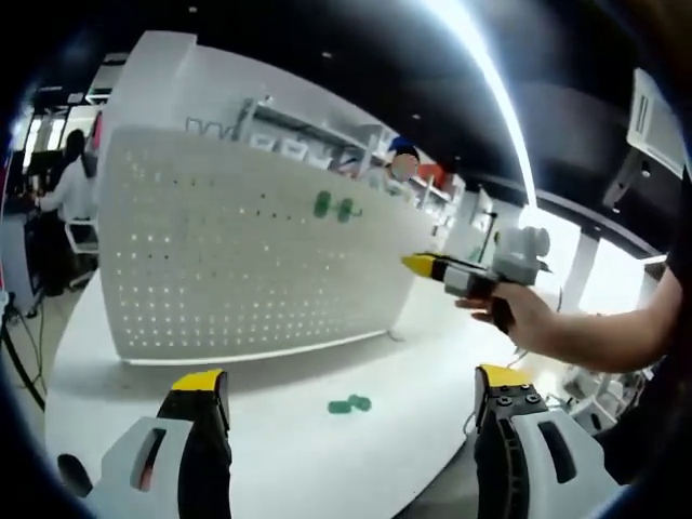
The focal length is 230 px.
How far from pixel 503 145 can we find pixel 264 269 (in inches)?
155.75

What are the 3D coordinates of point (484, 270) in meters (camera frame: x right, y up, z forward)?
(0.175, -0.008, 0.261)

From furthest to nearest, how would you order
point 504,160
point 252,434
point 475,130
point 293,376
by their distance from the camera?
point 504,160, point 475,130, point 293,376, point 252,434

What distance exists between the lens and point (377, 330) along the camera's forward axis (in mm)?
648

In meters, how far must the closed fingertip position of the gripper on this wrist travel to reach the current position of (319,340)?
0.406

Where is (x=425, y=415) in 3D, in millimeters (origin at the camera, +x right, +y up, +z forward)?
(154, -306, 375)

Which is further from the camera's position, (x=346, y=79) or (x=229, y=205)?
(x=346, y=79)

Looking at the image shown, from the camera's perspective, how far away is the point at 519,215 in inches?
164.42

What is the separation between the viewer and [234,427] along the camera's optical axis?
244 mm

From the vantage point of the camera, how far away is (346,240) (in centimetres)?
43.6

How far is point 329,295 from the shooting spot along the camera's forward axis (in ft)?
1.533

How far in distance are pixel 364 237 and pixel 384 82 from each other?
111.10 inches

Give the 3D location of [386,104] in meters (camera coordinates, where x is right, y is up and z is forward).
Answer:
(0.530, 2.285, 2.681)

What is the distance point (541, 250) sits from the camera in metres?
0.202

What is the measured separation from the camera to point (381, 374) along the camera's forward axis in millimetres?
479

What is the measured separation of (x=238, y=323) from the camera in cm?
35.6

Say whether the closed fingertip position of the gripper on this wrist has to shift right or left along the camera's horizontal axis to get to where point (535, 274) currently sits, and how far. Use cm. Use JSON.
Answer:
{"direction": "right", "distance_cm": 22.8}

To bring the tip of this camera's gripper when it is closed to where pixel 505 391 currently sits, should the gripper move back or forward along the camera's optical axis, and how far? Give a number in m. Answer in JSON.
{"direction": "back", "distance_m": 0.054}

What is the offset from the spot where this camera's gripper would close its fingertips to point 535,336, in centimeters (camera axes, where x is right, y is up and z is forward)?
(23.2, -3.8, 7.9)

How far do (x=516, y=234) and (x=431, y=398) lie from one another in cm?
39.8

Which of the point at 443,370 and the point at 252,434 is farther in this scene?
the point at 443,370

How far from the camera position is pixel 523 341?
0.219 meters

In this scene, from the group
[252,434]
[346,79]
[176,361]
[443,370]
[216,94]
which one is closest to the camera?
[252,434]

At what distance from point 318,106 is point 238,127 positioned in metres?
1.107

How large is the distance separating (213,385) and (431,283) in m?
1.516

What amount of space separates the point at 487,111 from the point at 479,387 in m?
3.320

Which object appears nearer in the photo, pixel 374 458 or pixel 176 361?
pixel 374 458
